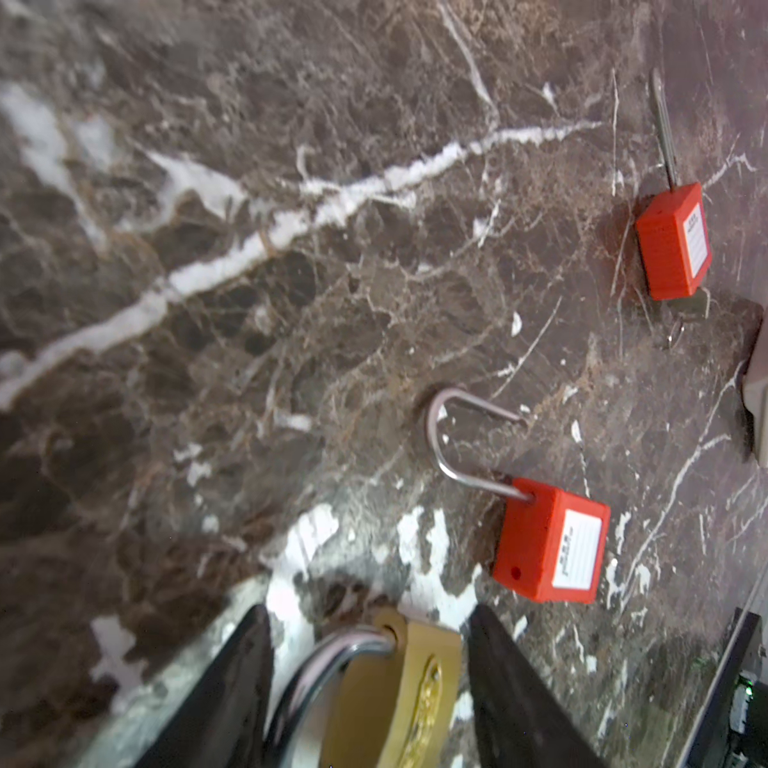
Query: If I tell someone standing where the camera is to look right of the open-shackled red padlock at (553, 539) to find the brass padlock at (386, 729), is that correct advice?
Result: no
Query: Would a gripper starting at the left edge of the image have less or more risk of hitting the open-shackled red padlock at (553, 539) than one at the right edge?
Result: less
